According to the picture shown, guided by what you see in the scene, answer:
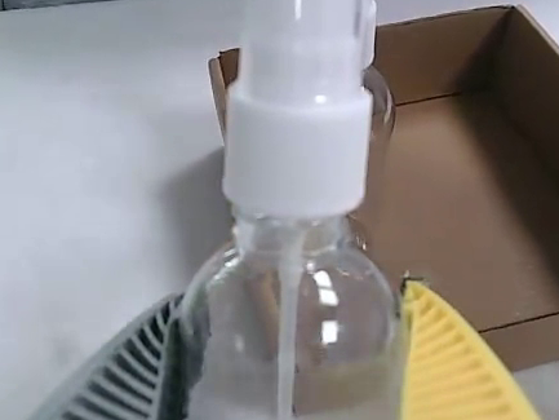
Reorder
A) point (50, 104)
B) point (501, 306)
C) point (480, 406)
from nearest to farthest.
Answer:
point (480, 406) → point (501, 306) → point (50, 104)

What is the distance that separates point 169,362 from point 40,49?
341 millimetres

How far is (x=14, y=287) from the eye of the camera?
0.868ft

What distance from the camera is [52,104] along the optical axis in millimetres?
347

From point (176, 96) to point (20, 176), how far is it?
9.7 cm

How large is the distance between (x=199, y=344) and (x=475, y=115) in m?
0.273

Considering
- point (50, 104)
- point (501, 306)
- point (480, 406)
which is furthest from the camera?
point (50, 104)

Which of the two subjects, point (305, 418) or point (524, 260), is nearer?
point (305, 418)

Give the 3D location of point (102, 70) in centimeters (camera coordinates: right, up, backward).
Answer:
(-11.1, 8.7, -36.3)

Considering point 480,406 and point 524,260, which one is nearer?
point 480,406

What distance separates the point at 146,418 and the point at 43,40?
36.3 centimetres

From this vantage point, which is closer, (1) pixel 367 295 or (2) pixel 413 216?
(1) pixel 367 295

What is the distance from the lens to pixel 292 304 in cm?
9.7

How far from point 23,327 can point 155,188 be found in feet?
0.295

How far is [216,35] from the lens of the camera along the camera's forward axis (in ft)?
1.233

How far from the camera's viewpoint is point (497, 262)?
0.271 meters

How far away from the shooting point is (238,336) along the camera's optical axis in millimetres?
100

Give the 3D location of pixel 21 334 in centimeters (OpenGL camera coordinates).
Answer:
(-11.0, -5.3, -24.9)

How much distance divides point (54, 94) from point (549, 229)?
0.285 meters

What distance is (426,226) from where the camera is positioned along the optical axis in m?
0.286

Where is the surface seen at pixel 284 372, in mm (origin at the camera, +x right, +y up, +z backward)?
(1, -27, -97)

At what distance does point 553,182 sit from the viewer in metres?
0.299

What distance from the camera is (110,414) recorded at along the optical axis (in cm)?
8.9
